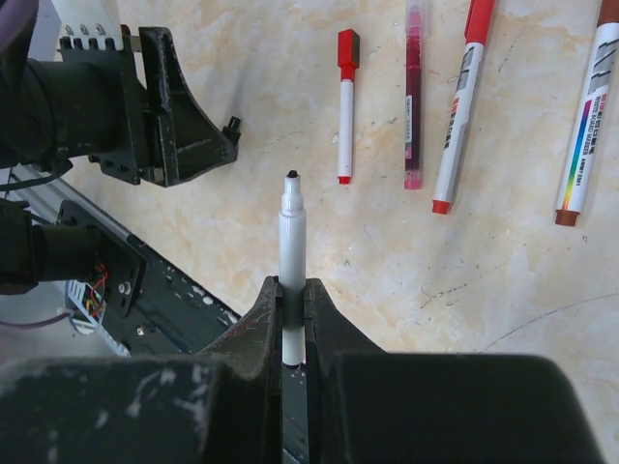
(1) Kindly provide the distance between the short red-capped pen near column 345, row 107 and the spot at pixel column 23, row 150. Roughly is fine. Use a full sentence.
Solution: Going straight from the short red-capped pen near column 345, row 107 to the spot at pixel column 23, row 150 covers 19 cm.
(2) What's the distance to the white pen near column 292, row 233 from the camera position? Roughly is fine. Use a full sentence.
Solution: Measured from the camera, the white pen near column 292, row 233 is 12 cm away.
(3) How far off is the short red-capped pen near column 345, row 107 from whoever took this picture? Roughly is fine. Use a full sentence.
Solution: The distance between the camera and the short red-capped pen near column 345, row 107 comes out to 26 cm.
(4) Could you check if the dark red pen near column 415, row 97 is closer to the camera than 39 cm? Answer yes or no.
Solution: Yes.
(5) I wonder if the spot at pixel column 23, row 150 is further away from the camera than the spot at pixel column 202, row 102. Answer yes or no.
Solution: No.
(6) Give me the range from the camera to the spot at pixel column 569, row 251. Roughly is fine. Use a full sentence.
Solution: The camera is separated from the spot at pixel column 569, row 251 by 20 cm.
